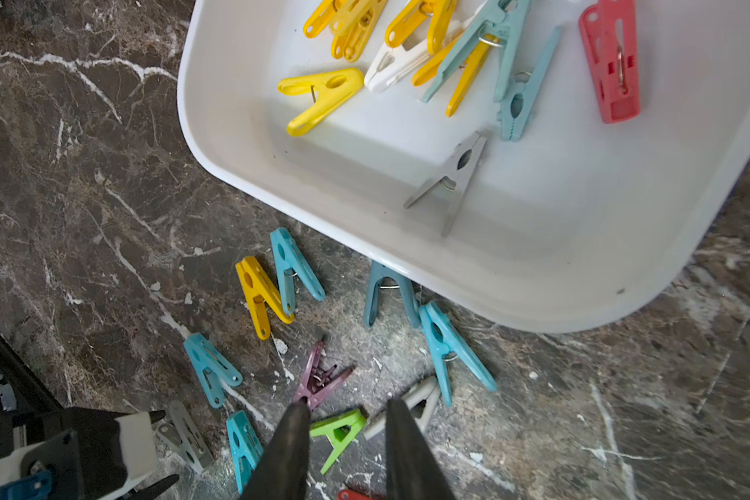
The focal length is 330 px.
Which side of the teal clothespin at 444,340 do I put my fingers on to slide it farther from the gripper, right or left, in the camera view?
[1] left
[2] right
[1] left
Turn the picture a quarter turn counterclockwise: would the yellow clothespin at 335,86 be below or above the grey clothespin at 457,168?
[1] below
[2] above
[1] below
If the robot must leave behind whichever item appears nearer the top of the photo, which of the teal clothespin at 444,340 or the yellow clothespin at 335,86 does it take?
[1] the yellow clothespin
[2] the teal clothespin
[2] the teal clothespin
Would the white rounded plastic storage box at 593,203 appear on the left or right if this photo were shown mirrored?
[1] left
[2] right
[1] left
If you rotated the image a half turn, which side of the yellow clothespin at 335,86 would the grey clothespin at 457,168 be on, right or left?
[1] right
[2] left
[2] left
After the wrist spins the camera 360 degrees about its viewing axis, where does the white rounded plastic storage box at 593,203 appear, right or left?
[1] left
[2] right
[2] right
